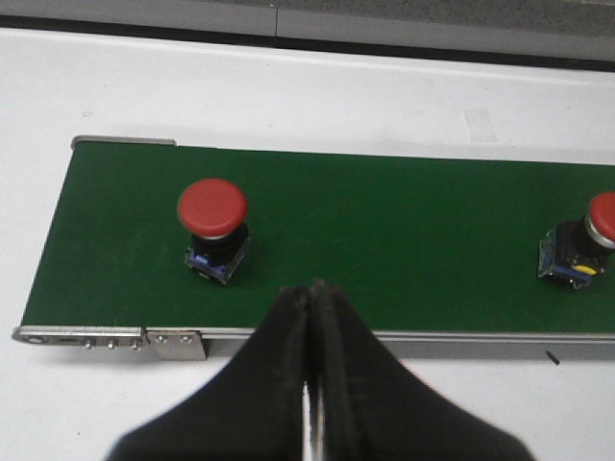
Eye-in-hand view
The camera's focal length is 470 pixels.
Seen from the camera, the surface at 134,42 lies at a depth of 52.0 centimeters.
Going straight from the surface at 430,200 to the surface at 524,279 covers 8.7 centimeters.
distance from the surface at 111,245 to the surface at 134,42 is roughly 29.1 centimeters
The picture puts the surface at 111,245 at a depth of 32.4 centimeters.
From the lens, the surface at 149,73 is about 49.9 centimeters away.
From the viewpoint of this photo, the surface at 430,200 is 36.9 centimeters away.
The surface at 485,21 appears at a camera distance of 50.5 centimeters.
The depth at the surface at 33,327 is 28.9 centimeters.
